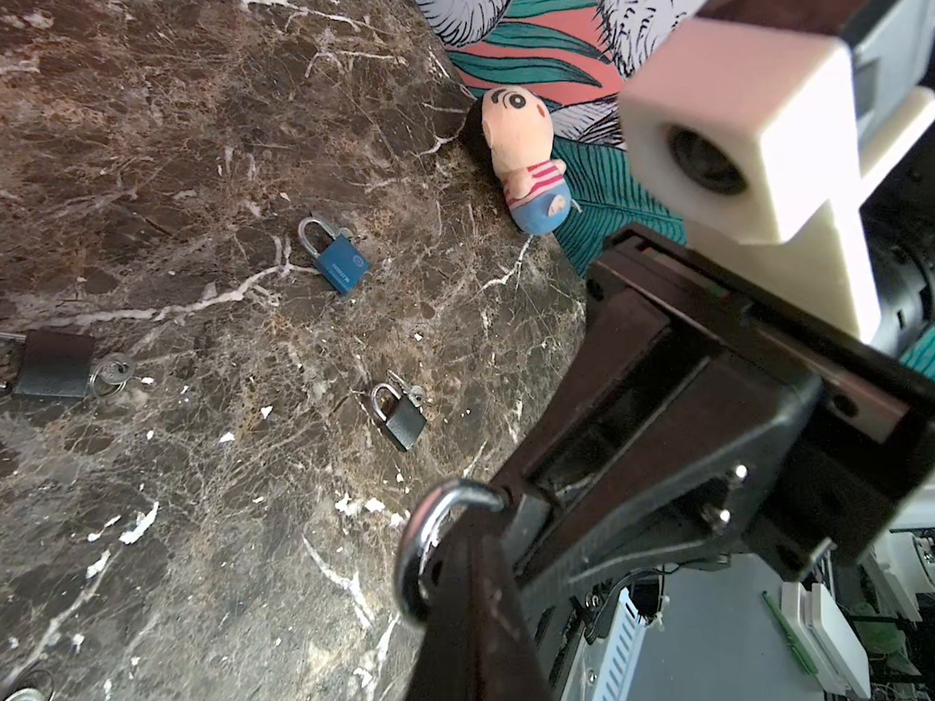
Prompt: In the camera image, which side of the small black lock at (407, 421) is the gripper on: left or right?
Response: right

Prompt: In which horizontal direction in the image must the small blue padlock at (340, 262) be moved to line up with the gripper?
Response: right

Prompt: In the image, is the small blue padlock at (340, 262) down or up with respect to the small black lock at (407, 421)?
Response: up

